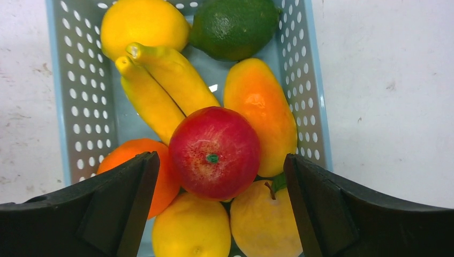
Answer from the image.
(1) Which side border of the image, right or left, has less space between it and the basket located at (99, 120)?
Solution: left
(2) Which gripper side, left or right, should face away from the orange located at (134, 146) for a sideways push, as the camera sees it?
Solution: right
